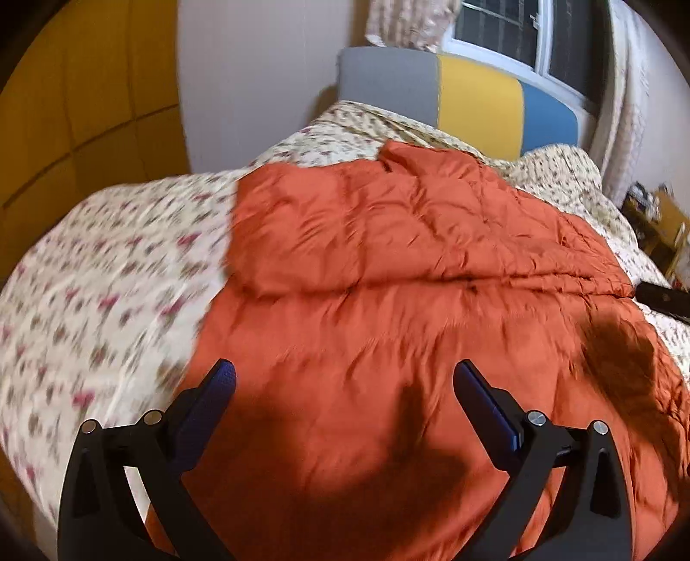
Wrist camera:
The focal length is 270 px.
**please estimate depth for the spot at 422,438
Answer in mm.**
108

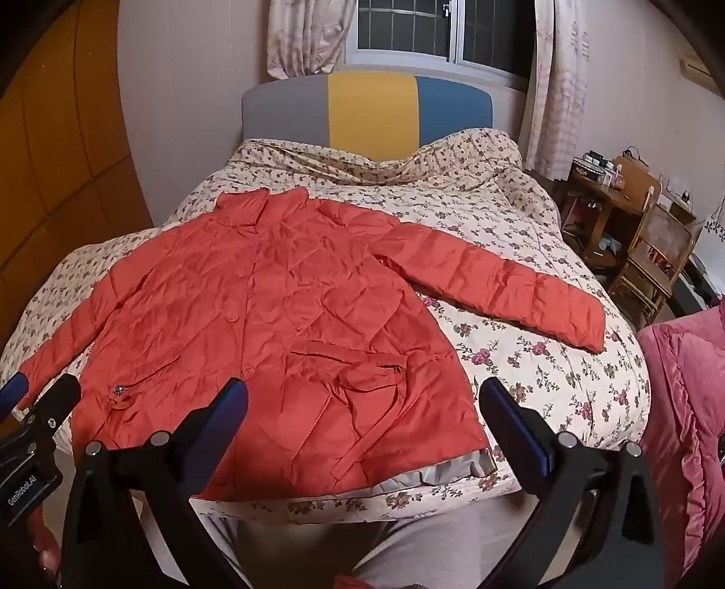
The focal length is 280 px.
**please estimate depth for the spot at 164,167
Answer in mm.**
1240

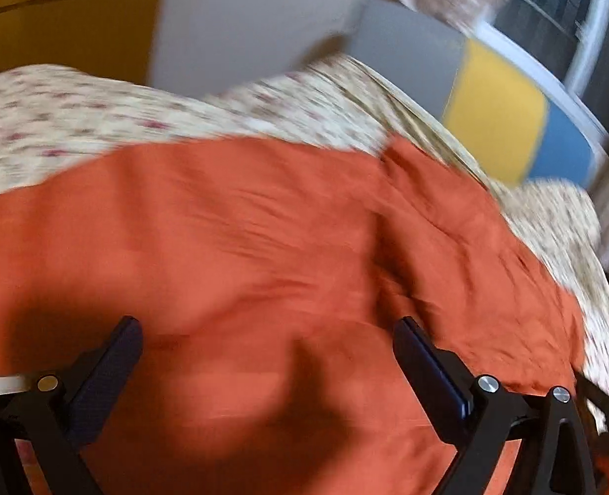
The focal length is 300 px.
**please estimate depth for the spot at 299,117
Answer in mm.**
509

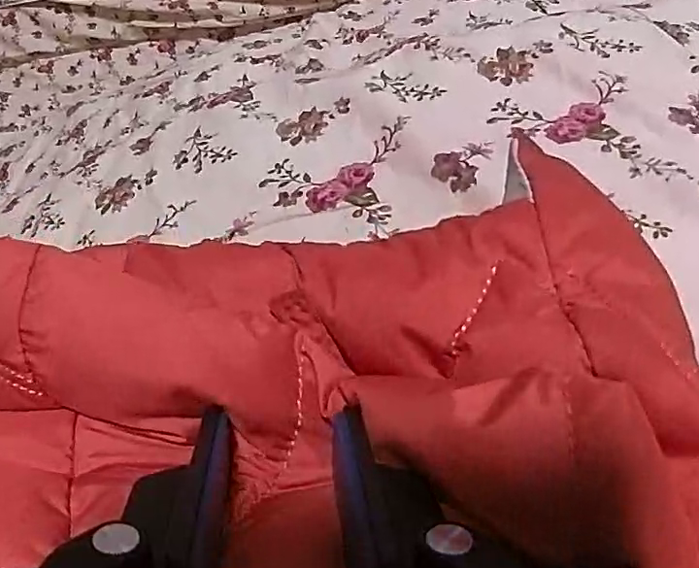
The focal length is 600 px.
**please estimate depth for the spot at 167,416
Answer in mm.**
124

